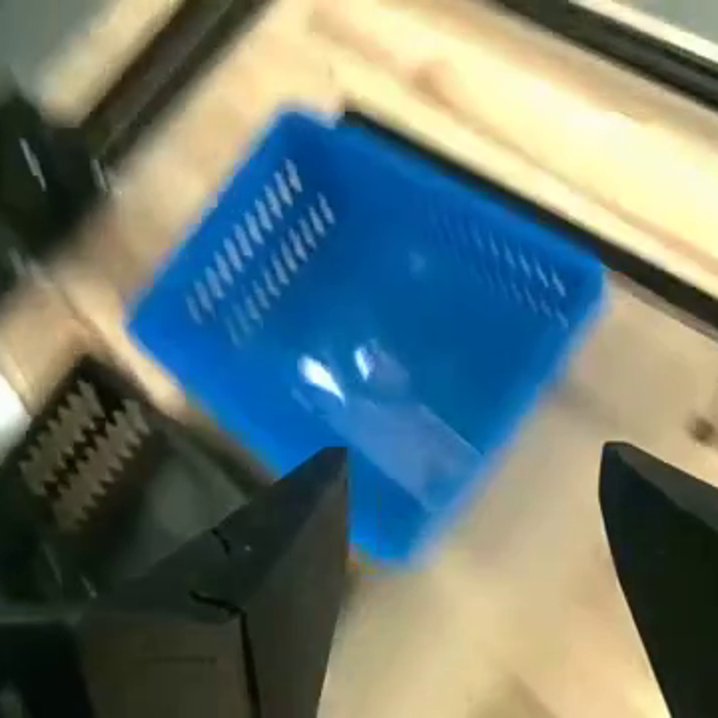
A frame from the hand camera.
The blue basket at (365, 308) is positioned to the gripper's left.
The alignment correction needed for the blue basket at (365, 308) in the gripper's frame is 35 mm left and 24 mm down.
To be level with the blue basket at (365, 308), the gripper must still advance 183 mm.
